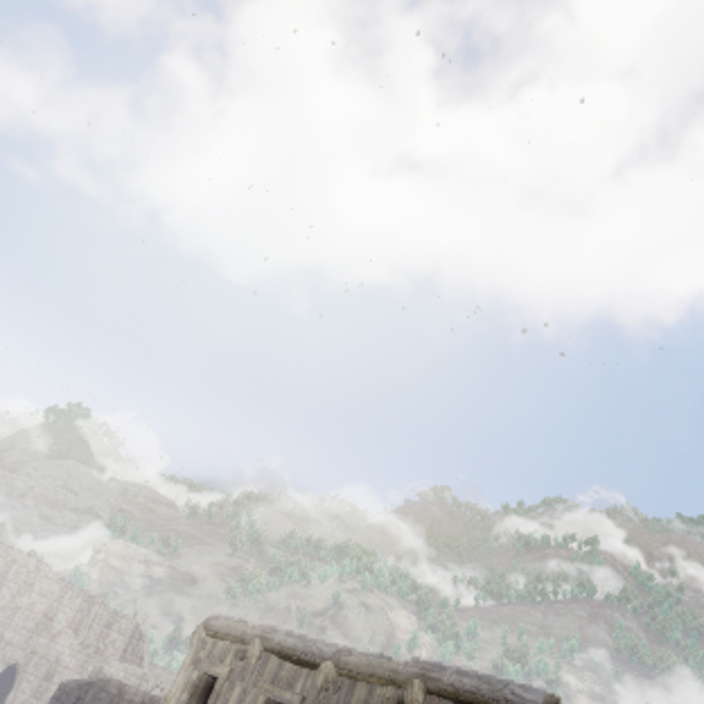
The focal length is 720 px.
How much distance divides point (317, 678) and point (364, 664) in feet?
3.73

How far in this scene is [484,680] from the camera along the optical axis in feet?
38.5

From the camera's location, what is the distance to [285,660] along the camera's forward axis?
1507 cm

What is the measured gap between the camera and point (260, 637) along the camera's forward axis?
620 inches

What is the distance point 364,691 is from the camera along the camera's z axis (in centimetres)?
1328

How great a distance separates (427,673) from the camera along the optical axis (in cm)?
1242

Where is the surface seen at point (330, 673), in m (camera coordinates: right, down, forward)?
(-0.39, 5.37, 13.89)

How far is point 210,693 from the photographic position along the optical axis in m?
17.3

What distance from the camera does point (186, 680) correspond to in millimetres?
16801

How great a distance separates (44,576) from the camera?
241ft

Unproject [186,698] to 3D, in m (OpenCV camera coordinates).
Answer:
(-3.39, 6.80, 16.37)

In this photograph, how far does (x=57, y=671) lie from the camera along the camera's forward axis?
239ft

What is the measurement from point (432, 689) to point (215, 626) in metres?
6.34

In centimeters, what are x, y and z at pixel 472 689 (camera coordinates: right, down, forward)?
(173, 472, 1172)

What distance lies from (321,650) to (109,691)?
4823 cm
